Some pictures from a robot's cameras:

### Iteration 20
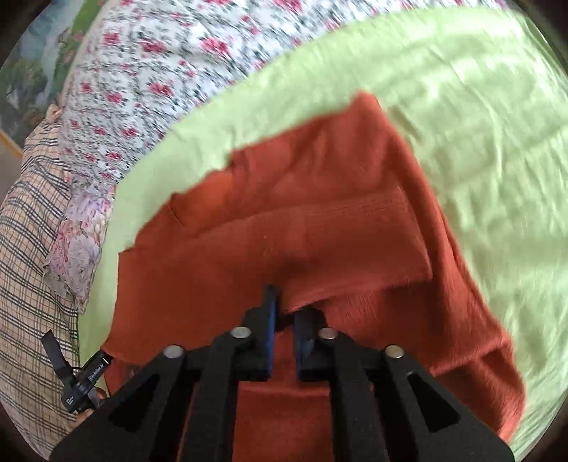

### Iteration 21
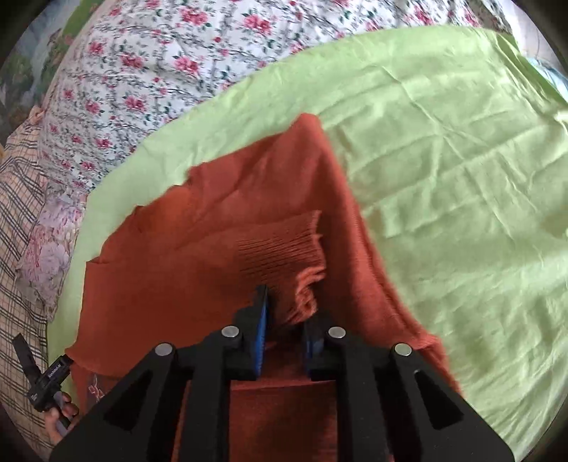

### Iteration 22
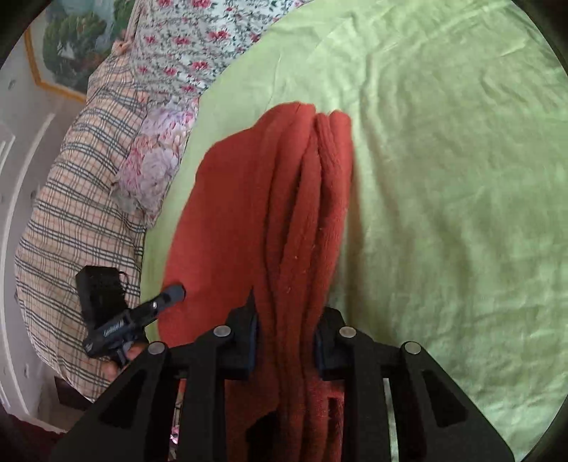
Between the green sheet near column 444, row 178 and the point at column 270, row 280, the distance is 10.4 cm.
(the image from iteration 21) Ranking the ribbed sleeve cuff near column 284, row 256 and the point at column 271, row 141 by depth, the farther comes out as the point at column 271, row 141.
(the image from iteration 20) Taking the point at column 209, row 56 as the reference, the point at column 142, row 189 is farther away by 17.1 cm.
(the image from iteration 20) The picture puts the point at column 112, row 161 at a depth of 47.0 cm.
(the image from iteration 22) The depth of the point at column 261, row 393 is 9.1 cm.
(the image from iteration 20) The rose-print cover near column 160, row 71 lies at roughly 27.5 cm from the camera.
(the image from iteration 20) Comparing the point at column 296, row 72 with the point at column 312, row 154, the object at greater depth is the point at column 296, row 72.
